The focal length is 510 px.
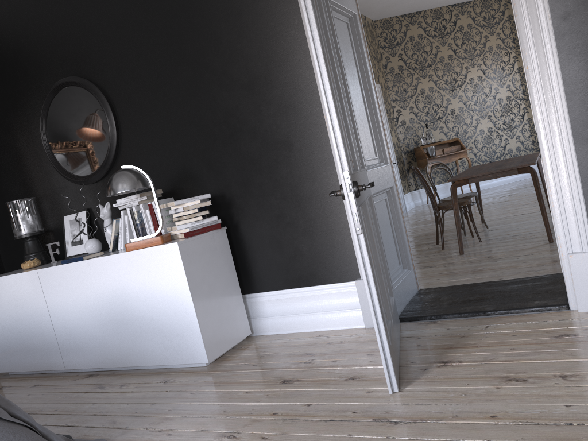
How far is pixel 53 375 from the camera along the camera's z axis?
421 cm

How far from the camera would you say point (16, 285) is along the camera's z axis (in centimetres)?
418

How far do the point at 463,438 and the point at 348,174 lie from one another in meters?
1.18

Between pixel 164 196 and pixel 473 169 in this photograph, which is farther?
pixel 473 169

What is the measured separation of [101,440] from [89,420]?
1.59ft

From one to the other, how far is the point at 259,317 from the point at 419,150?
7262 millimetres

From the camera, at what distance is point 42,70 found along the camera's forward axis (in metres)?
4.50

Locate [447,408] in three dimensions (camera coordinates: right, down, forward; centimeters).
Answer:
(66, 76, 218)

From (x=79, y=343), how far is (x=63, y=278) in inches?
20.8

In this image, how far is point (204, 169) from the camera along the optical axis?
3.92m

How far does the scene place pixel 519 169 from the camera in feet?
15.9

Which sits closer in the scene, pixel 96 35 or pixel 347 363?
pixel 347 363

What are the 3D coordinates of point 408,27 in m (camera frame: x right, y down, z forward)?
(2.36, -4.19, 10.48)

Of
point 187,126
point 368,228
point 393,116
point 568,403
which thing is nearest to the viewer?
point 568,403

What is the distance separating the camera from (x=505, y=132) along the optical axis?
10.9 metres

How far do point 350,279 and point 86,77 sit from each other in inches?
110

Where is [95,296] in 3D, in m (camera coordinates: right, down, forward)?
(-1.48, 0.49, 3.78)

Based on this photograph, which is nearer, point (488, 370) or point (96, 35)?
point (488, 370)

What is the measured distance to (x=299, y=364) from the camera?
3.11 meters

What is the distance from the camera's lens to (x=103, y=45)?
13.6 ft

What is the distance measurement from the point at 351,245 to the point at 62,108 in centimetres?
283

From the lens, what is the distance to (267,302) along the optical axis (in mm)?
3869

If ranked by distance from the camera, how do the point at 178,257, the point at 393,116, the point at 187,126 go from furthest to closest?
the point at 393,116
the point at 187,126
the point at 178,257
